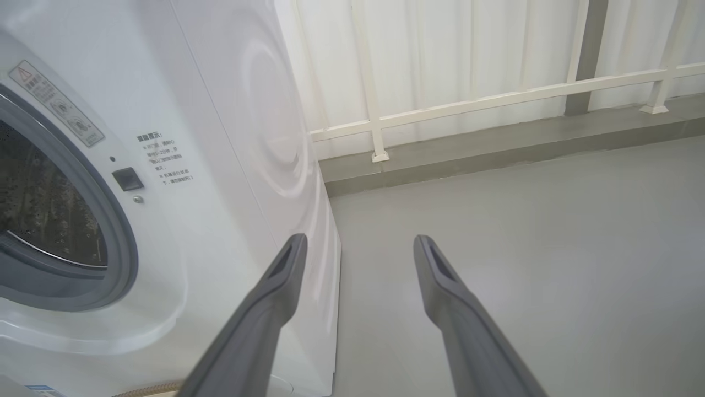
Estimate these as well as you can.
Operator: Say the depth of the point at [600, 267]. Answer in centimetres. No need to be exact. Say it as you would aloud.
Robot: sixty centimetres
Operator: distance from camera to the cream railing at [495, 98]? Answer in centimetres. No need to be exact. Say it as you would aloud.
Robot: one hundred seven centimetres
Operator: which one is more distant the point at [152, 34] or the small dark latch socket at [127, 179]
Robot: the small dark latch socket at [127, 179]
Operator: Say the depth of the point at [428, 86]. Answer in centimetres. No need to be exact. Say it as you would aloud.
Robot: one hundred nine centimetres
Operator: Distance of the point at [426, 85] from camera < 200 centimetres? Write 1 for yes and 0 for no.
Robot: 1
